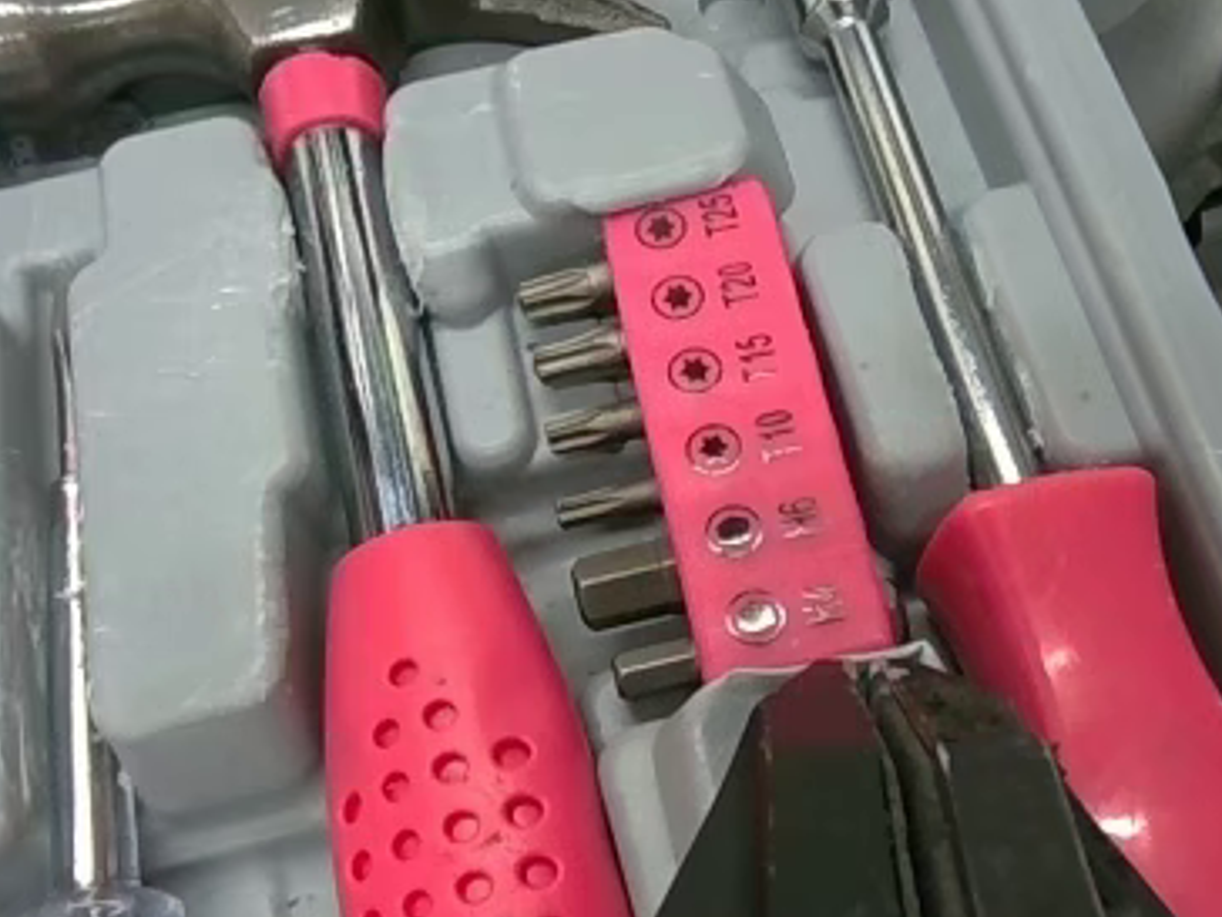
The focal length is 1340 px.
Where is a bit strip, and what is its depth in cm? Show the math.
Pixel: (716, 421)
Edge pixels: (650, 451), (830, 409)
Span in the image = sqrt((830 - 650)^2 + (451 - 409)^2) = 185 px
True span: about 1.6 cm
Distance from the camera = focal length * true span / span in the image = 1340 * 1.6 / 185 = 11.6 cm
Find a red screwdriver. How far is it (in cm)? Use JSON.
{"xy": [1153, 737], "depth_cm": 9.7}
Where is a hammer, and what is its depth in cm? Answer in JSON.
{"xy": [441, 841], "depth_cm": 10.0}
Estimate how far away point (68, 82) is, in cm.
13.3
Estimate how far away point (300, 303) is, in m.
0.122
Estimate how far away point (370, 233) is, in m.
0.122
